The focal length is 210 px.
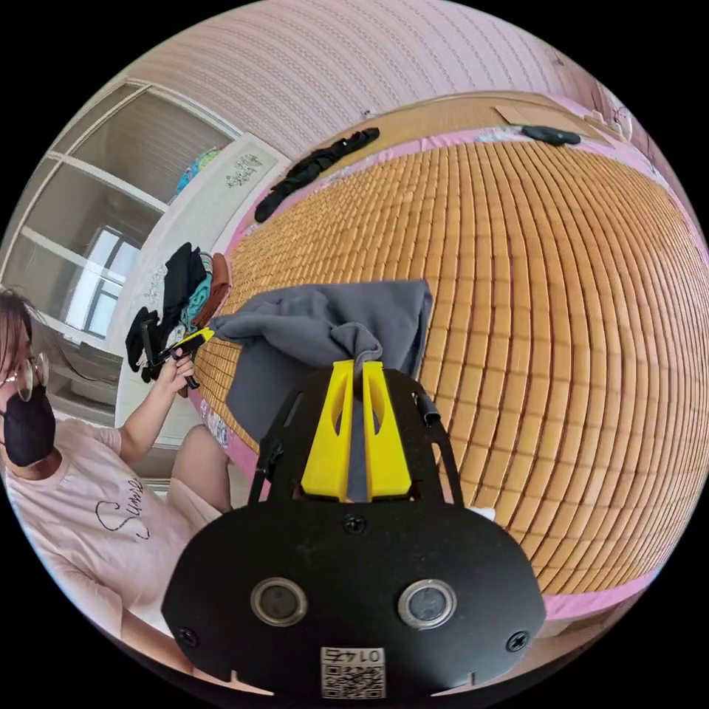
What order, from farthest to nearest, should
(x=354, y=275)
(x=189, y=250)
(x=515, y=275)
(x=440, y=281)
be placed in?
1. (x=189, y=250)
2. (x=354, y=275)
3. (x=440, y=281)
4. (x=515, y=275)

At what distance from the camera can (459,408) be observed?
0.201 meters

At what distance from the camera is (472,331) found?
21.5cm

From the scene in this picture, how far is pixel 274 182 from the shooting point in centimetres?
113.7

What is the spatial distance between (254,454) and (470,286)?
47.7cm

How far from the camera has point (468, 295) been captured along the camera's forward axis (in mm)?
230

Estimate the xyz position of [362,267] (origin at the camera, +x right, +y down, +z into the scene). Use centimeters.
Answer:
(1.2, -16.8, 35.0)

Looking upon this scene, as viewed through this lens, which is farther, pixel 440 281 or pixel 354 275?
pixel 354 275

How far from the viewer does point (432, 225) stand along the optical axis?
0.289 m

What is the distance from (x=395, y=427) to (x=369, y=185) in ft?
1.979

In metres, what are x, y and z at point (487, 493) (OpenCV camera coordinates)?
(0.132, 0.132, 0.157)

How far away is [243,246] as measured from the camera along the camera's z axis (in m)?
0.911

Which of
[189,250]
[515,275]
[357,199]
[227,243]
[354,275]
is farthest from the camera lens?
[227,243]

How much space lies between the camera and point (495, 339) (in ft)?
0.645

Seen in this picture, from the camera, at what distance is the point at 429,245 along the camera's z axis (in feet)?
0.926

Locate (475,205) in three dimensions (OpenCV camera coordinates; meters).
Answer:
(0.200, -0.258, 0.251)

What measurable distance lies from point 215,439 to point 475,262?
810 mm

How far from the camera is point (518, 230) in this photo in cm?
20.5

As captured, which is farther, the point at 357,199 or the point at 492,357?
the point at 357,199

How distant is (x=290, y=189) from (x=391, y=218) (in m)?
0.779

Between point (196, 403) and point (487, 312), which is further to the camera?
point (196, 403)

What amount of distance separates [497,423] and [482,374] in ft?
0.178

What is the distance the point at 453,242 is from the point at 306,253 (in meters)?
0.361
